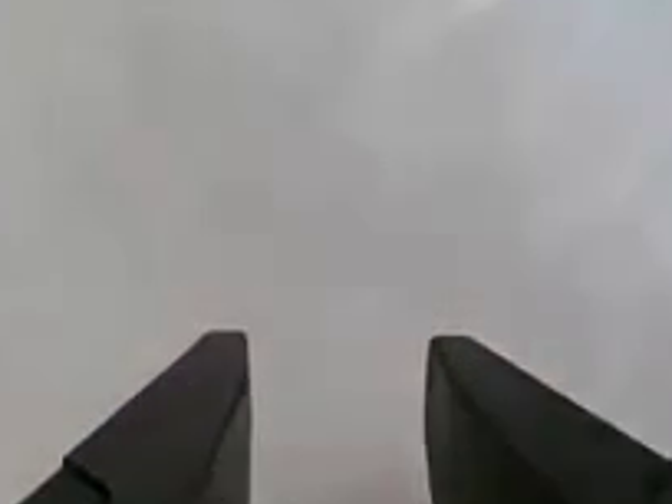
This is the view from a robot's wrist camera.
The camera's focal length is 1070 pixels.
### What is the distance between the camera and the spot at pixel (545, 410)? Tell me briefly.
The spot at pixel (545, 410) sits 87 mm from the camera.

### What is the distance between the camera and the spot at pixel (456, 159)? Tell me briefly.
The spot at pixel (456, 159) sits 304 mm from the camera.

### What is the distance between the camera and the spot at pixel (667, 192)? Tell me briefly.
The spot at pixel (667, 192) sits 309 mm from the camera.

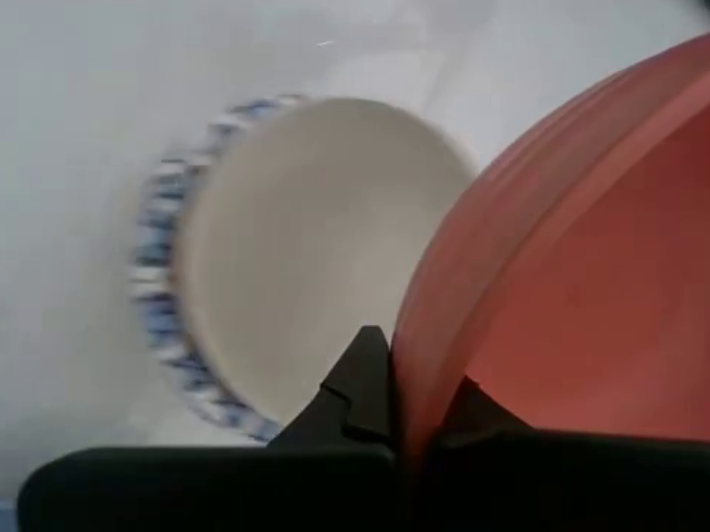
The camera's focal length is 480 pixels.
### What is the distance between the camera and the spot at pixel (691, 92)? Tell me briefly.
The spot at pixel (691, 92) sits 65 mm from the camera.

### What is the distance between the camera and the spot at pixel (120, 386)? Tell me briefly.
The spot at pixel (120, 386) sits 264 mm from the camera.

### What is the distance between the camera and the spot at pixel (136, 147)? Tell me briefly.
The spot at pixel (136, 147) sits 274 mm from the camera.

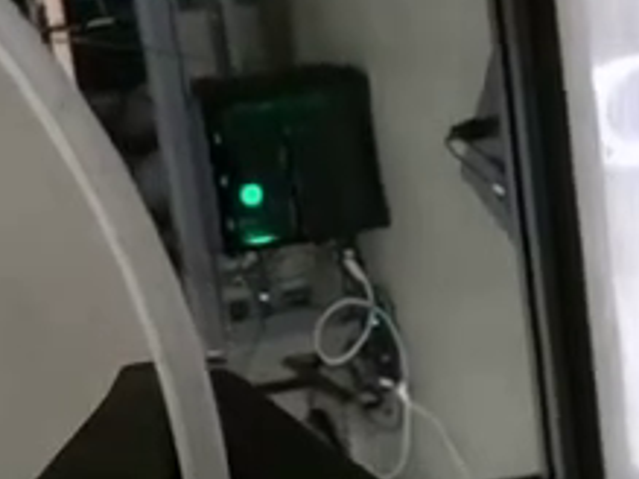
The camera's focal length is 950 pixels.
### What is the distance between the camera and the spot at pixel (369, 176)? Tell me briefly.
The spot at pixel (369, 176) sits 2361 mm from the camera.

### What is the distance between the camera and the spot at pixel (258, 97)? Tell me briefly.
The spot at pixel (258, 97) sits 2251 mm from the camera.

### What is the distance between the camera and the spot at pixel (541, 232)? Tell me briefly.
The spot at pixel (541, 232) sits 449 mm from the camera.

